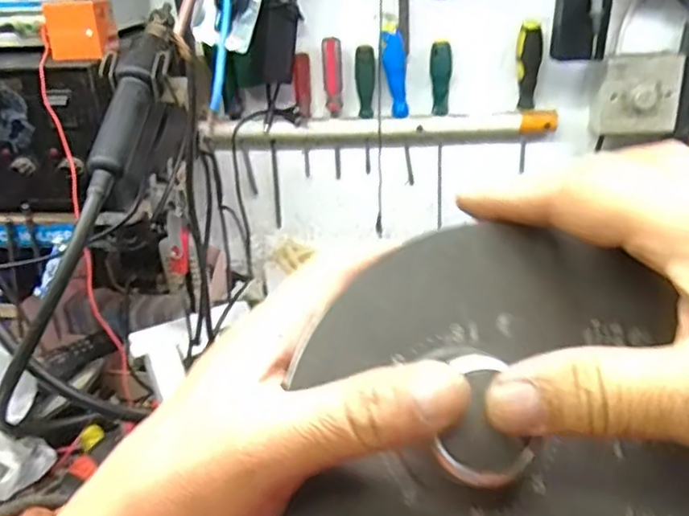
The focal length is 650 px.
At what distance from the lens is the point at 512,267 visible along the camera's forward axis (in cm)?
24.3

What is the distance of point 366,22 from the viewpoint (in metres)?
0.758

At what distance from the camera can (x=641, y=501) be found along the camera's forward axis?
219mm

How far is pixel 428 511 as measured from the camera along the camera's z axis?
21.4 cm

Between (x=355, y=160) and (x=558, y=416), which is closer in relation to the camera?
(x=558, y=416)

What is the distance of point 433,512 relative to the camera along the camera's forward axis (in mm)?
215

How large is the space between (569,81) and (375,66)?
23.5cm

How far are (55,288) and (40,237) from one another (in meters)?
0.139

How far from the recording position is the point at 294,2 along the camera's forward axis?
746 millimetres

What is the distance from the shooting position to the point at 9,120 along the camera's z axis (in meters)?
0.575

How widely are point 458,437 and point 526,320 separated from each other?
0.059 m

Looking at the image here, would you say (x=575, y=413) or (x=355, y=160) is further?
(x=355, y=160)

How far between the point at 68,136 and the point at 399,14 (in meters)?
0.399

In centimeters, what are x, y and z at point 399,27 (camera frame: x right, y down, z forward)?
(6.4, -27.0, 75.8)

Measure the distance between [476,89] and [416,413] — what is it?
2.176ft

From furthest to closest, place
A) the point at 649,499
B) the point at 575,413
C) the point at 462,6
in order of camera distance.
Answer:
the point at 462,6 → the point at 649,499 → the point at 575,413

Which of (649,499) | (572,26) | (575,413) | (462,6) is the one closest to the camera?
(575,413)

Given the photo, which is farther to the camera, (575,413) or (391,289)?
(391,289)

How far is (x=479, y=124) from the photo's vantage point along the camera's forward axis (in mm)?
799

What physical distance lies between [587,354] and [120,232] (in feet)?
1.606

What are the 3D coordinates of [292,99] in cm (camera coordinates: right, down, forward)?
(-6.6, -20.1, 82.0)

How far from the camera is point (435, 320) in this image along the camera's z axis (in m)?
0.234

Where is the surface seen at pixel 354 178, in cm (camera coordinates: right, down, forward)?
(1.3, -10.5, 84.8)
